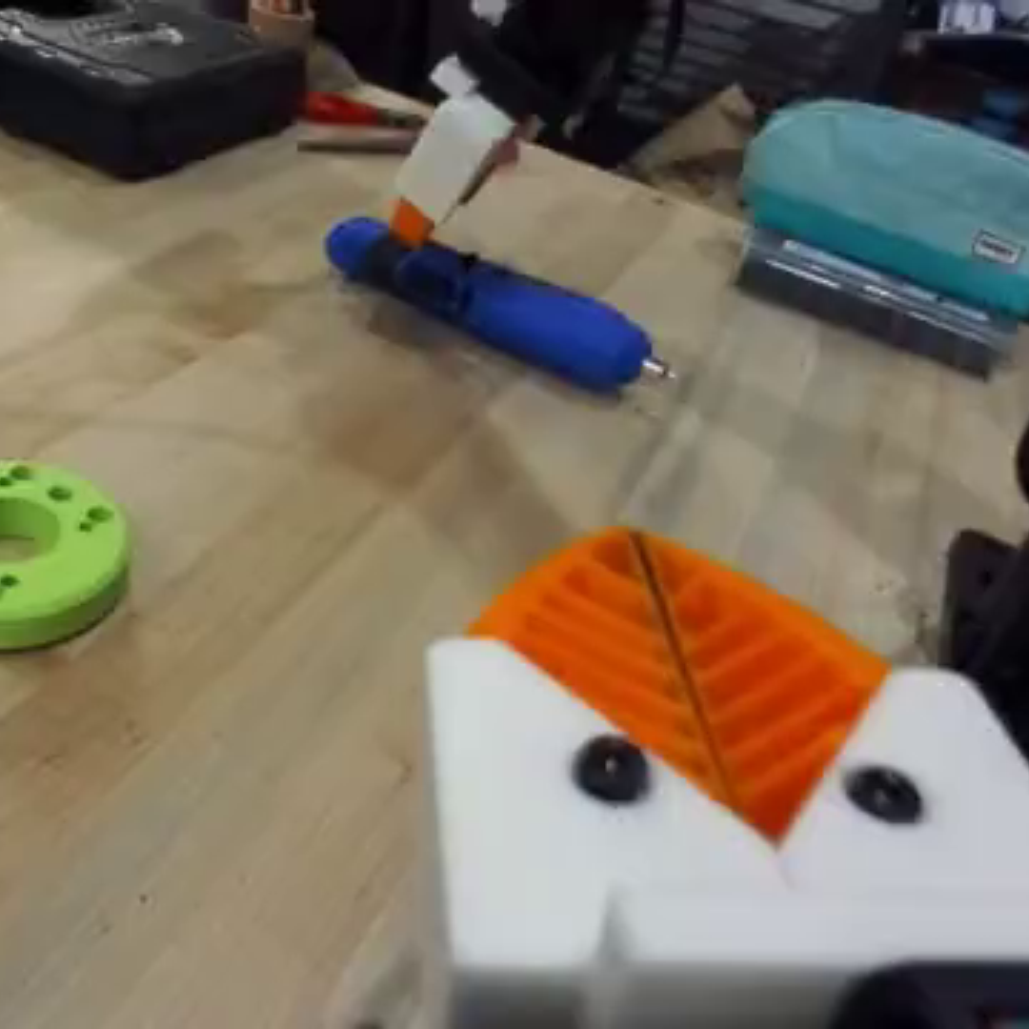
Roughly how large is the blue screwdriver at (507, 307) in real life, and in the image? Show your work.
Physical size ≈ 22.0 cm
Endpoints: (331, 230), (664, 376)
Apparent size = √((664 − 331)² + (376 − 230)²) = 364 px
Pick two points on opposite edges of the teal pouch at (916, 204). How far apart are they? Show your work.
Physical size ≈ 11.2 cm
Endpoints: (892, 272), (946, 124)
Apparent size = √((946 − 892)² + (272 − 124)²) = 158 px
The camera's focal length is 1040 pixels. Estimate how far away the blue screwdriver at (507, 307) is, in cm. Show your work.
Distance = focal length × physical size ÷ apparent size = 1040 × 22.0 ÷ 364 = 62.9 cm
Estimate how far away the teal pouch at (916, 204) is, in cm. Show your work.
Distance = focal length × physical size ÷ apparent size = 1040 × 11.2 ÷ 158 = 73.7 cm
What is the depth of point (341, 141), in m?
0.837
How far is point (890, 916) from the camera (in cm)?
8.7
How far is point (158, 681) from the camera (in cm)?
36.7
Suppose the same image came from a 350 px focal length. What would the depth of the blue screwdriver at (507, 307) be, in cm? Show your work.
Distance = focal length × physical size ÷ apparent size = 350 × 22.0 ÷ 364 = 21.2 cm
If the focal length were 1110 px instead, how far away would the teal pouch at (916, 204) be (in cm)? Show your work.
Distance = focal length × physical size ÷ apparent size = 1110 × 11.2 ÷ 158 = 78.7 cm
